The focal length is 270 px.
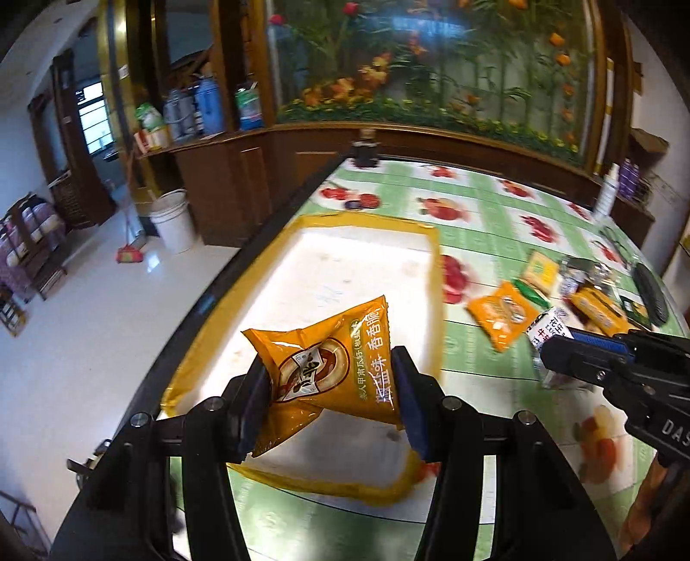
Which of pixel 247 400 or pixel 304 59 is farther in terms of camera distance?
pixel 304 59

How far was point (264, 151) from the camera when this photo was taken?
4.287ft

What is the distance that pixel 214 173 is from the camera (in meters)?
1.320

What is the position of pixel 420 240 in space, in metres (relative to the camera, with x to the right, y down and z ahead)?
(0.110, -0.053, 0.315)

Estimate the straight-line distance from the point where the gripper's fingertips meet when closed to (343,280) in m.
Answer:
0.176

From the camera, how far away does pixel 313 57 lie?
97.6cm

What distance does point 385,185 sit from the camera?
0.498 meters

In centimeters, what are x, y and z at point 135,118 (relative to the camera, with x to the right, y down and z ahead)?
(-135.6, -114.0, 118.3)

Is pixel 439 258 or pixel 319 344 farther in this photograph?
pixel 439 258

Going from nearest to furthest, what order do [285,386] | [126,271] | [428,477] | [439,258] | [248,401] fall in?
1. [248,401]
2. [285,386]
3. [428,477]
4. [439,258]
5. [126,271]

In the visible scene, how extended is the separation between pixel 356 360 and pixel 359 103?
4.415 feet

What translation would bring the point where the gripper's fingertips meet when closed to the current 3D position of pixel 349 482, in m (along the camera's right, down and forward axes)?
(0.013, 0.104, 0.018)

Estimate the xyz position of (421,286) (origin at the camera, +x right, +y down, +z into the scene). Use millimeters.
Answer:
(101, 3, 288)

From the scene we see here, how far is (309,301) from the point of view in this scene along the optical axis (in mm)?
281

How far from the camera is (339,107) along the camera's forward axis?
111.4 centimetres

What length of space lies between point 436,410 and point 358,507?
131 millimetres

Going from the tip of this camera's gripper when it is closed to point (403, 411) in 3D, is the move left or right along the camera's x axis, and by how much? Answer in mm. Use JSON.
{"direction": "right", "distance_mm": 27}

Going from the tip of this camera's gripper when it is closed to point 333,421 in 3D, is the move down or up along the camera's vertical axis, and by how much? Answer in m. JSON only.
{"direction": "down", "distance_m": 0.072}

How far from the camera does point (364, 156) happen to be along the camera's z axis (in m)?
0.568

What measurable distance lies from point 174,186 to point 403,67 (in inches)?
68.49

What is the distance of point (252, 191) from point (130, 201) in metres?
1.444

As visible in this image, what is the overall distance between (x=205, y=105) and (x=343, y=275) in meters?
1.505

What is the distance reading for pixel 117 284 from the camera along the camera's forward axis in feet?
4.943

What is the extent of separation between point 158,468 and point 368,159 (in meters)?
0.639

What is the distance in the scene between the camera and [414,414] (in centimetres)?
7.8

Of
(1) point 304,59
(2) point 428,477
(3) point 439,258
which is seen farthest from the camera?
(1) point 304,59

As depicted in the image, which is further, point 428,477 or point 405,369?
point 428,477
